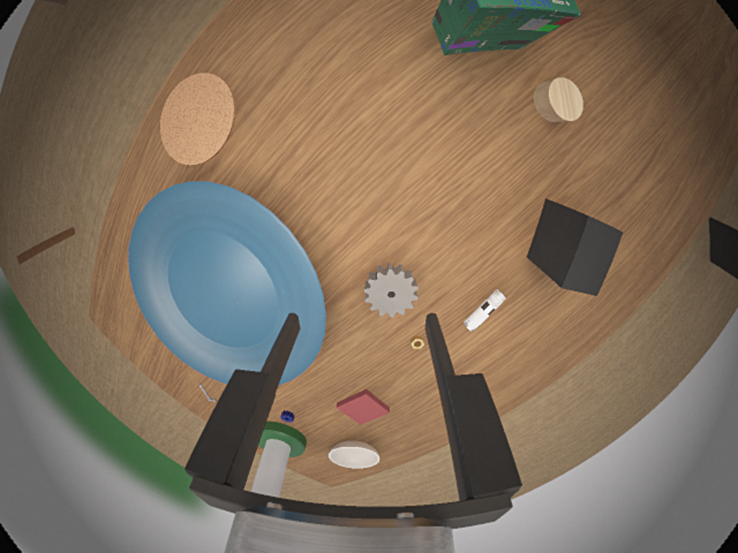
Input: Depth to the block @ (573, 248), please.
Output: roughly 6.9 inches
Input: What's the 3D distance the box @ (498, 23) to the gear @ (391, 283)?
Output: roughly 8.8 inches
Input: How far from the coaster @ (197, 119) is pixel (534, 177)?
Output: roughly 12.5 inches
Input: Is the tile @ (363, 407) or the gear @ (391, 283) the nearer one?
Output: the gear
